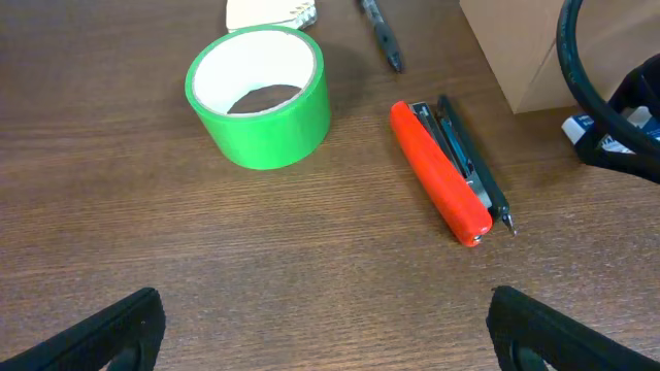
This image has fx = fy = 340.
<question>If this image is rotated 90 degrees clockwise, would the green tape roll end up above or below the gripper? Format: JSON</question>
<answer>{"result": "above"}</answer>
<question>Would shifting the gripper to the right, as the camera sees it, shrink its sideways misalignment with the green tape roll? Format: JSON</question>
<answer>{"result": "no"}</answer>
